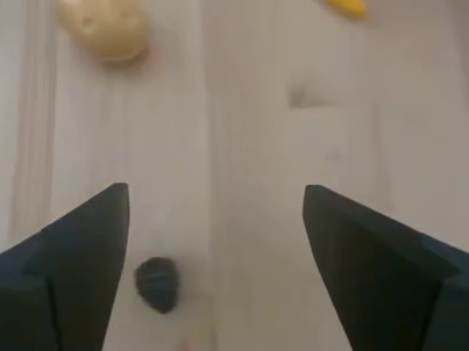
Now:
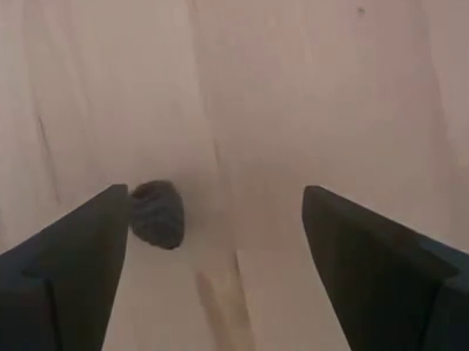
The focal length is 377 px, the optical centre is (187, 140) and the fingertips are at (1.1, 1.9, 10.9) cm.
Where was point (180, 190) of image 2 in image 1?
[178, 268]
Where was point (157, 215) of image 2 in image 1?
[158, 282]
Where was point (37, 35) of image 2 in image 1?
[103, 134]
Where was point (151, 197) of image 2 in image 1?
[156, 268]
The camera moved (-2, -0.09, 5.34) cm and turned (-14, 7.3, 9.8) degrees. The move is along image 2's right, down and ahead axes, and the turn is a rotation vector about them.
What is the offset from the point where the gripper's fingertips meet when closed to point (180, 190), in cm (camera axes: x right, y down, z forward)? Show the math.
In image 1: (178, 268)
Lens distortion: small
Corrected for the turn = (178, 268) rotated by (14, -7.3, -9.8) degrees = (145, 176)
Shift in x = 145 - 180 = -35 px
Pixels from centre = 145 - 187 = -42 px
Depth = (focal length × move right - pixels from centre × move ahead) / shift = (377 × (-2) - (-42) × 5.34) / (-35) = (-754 - (-224.28)) / (-35) = -529.72 / (-35) = 15.1 cm
Right of the camera = (x - centre x) × depth / focal length = (180 - 187) × 15.1 / 377 = -0.3 cm
Down from the camera = (y - centre y) × depth / focal length = (190 - 140) × 15.1 / 377 = 2.0 cm
From the fingertips = (right, down, depth) - fingertips = (-0.3, 2.0, 15.1) - (1.1, 1.9, 10.9) = (-1.4, 0.1, 4.2) cm
If I closed now, would that point be between the fingertips? no
